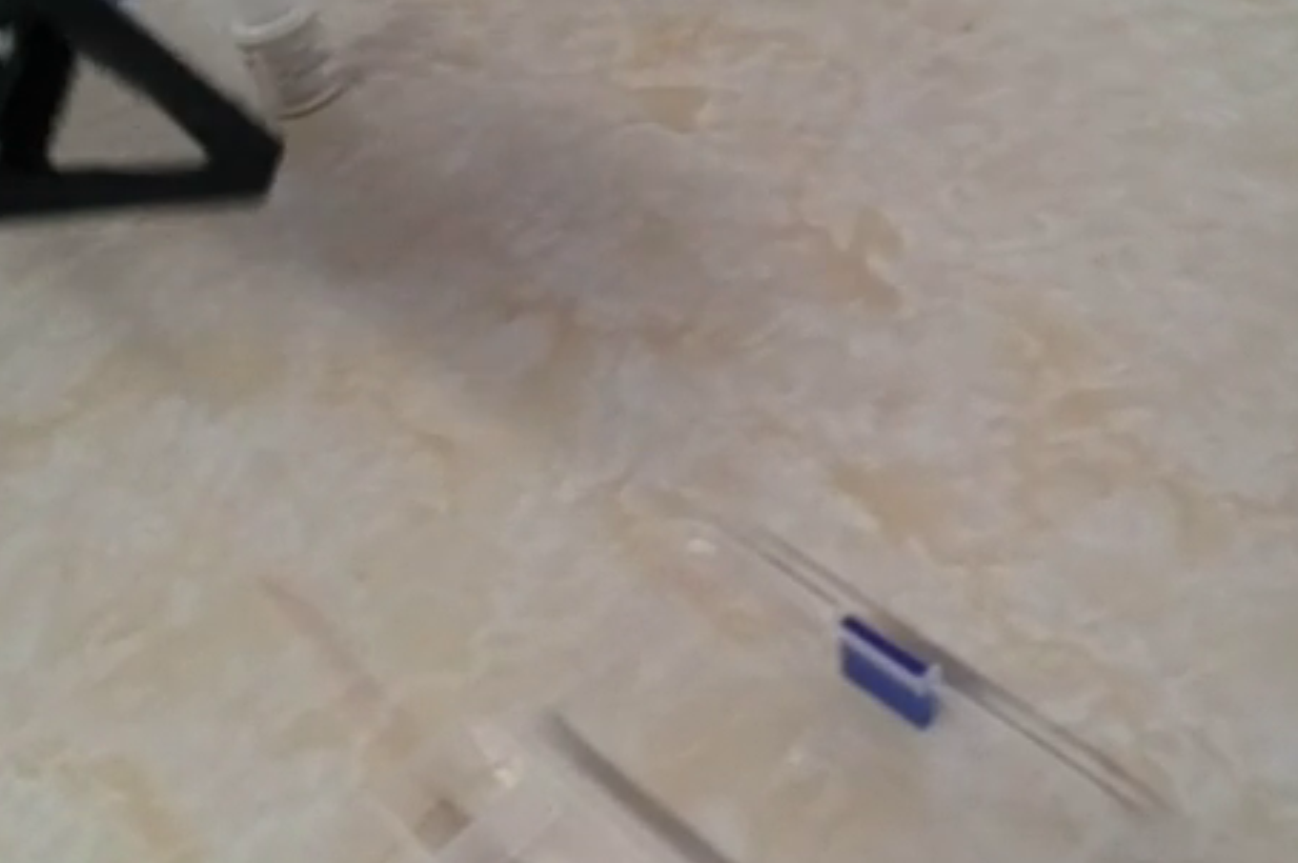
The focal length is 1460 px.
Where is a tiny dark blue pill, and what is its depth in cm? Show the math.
Position in the image: (887, 672)
Edges: (838, 639), (938, 705)
Size in pixels = √((938 - 838)² + (705 - 639)²) = 120 px
Real size ≈ 2.7 cm
Depth = focal length × real size / size in pixels = 1460 × 2.7 / 120 = 32.9 cm
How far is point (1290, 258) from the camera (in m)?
0.403
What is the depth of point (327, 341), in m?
0.458
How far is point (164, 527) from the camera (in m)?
0.414
